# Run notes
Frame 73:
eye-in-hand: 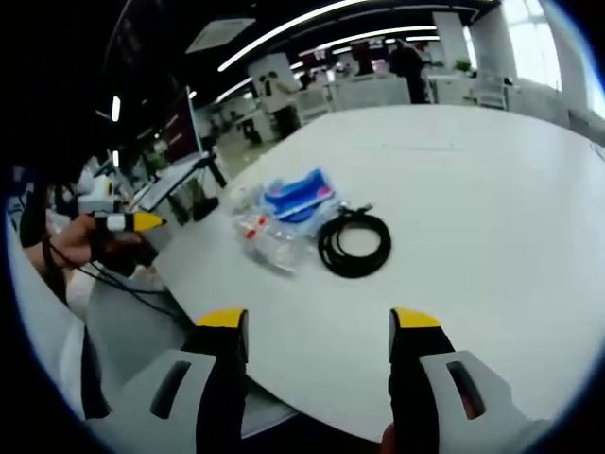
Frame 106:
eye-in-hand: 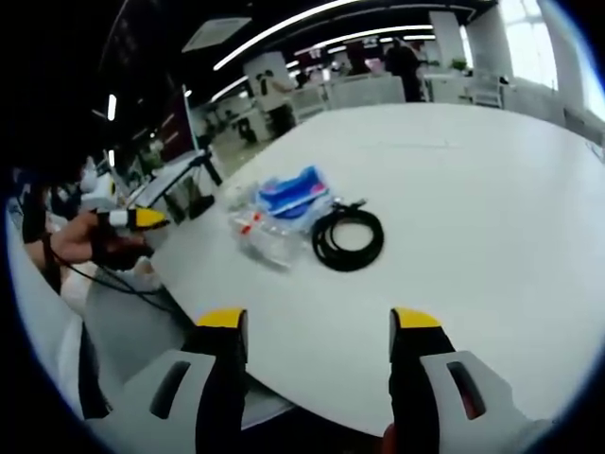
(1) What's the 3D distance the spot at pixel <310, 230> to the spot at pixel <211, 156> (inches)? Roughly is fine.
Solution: 24
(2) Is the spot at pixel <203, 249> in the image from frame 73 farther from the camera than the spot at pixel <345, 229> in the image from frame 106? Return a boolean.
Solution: true
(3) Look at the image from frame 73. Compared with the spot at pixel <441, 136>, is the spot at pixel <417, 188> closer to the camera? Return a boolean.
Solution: true
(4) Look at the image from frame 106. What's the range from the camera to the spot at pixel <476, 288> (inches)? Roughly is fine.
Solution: 6
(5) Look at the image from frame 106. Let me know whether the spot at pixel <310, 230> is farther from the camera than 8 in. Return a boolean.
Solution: true
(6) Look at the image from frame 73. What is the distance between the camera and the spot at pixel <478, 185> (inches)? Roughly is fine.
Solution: 11
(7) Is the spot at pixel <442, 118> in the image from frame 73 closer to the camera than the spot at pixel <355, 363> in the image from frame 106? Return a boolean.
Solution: false
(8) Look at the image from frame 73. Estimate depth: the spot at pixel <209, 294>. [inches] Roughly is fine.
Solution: 12
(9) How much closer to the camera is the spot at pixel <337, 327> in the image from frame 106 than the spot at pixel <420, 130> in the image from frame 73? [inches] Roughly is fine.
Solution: 13
